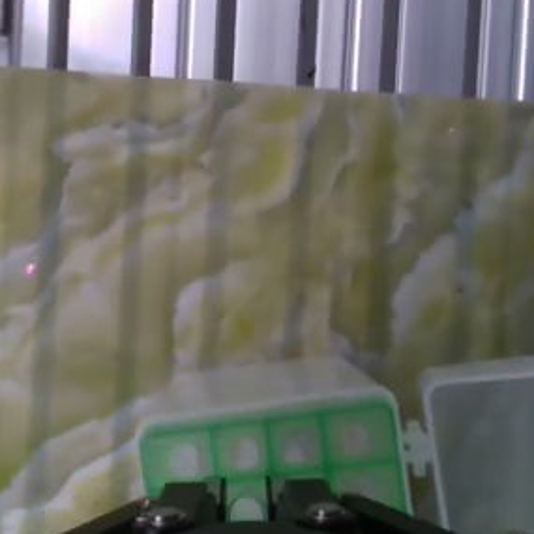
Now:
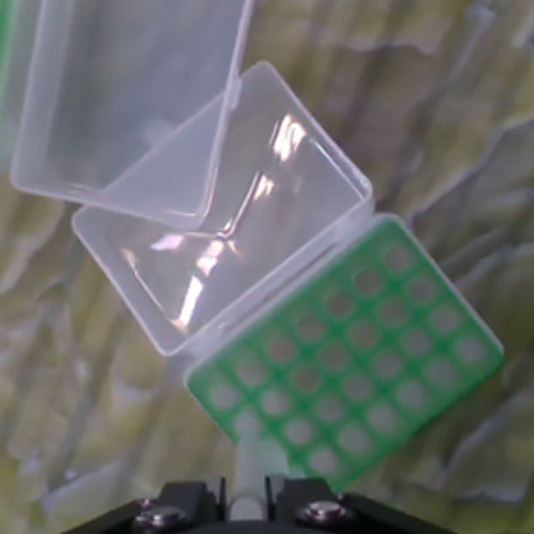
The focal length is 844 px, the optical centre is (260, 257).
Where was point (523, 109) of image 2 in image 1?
out of view
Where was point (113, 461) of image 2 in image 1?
out of view
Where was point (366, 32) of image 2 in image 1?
out of view
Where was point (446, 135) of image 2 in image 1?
out of view
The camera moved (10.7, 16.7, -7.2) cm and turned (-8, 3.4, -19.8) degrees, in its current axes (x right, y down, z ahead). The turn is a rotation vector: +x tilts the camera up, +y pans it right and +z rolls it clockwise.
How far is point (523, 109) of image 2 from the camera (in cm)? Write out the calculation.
Match in image 1: out of view, so can't triangulate
Depth by eye ≈ 50.6 cm
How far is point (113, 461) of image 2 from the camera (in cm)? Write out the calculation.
Match in image 1: out of view, so can't triangulate
Depth by eye ≈ 53.2 cm
